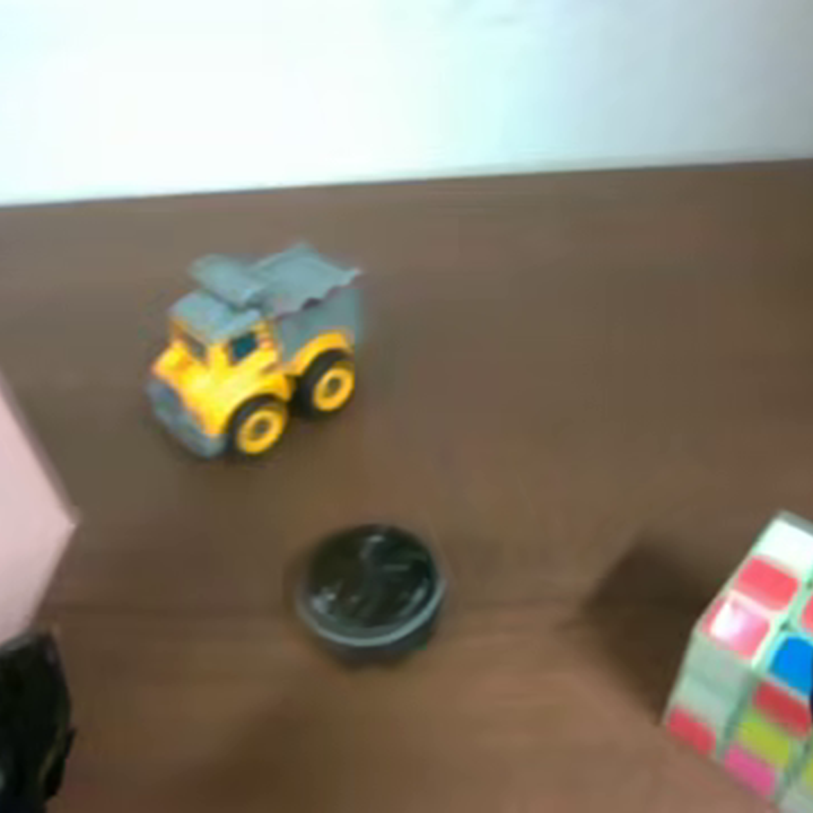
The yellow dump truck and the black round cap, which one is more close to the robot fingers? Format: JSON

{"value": "black round cap"}

